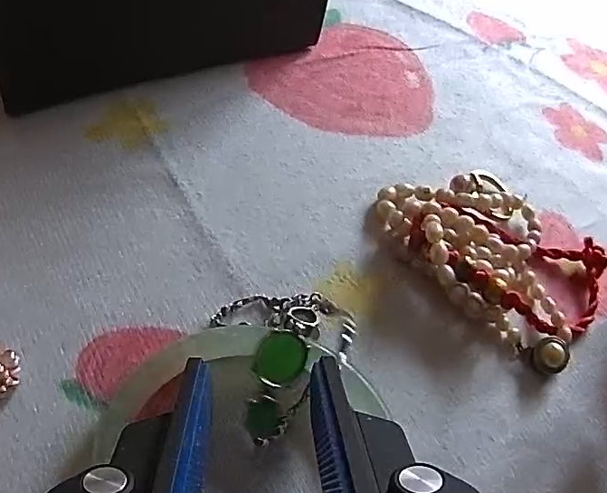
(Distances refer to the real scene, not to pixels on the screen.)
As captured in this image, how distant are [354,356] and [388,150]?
0.265 ft

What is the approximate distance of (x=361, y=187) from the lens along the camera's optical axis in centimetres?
17.9

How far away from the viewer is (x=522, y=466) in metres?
0.133

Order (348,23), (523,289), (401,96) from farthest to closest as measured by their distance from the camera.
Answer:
1. (348,23)
2. (401,96)
3. (523,289)

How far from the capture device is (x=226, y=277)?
15.1 centimetres

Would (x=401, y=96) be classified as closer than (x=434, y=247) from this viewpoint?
No

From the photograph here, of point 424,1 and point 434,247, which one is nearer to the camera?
point 434,247

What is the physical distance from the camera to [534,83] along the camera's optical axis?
0.240m

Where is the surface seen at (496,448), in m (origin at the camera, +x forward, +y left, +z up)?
(0.135, -0.052, -0.053)

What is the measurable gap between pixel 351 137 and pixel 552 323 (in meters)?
0.093

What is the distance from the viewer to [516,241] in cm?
17.1

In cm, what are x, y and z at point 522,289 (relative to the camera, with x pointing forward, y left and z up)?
(16.0, -6.7, -1.3)

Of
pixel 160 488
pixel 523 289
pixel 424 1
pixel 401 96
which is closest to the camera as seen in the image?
pixel 160 488

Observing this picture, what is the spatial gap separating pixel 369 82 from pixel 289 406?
0.452 ft

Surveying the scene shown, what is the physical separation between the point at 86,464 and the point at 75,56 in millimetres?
127

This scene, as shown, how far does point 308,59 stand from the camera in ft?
0.708

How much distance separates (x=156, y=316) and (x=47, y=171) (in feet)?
0.206

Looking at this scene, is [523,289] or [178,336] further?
[523,289]

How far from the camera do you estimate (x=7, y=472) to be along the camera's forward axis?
0.357ft

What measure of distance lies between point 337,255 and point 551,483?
90 millimetres

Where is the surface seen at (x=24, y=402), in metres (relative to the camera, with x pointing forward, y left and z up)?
(0.120, 0.067, -0.038)

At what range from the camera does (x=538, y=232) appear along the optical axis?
175 millimetres

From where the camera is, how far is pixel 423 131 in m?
0.203
